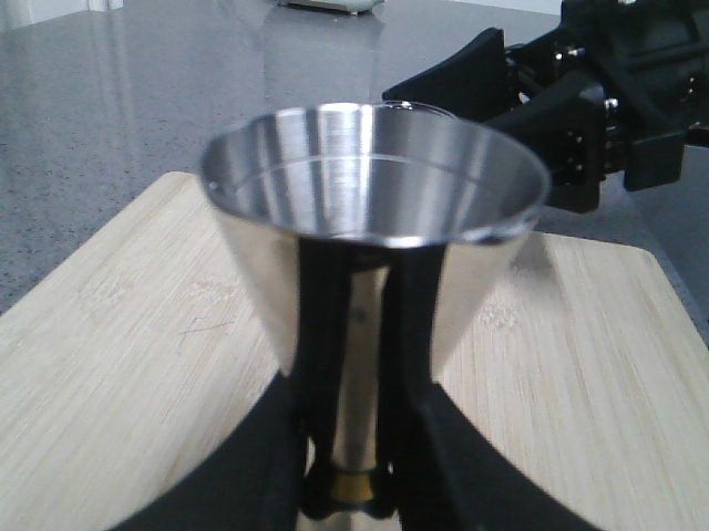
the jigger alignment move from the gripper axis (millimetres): right 3, up 43
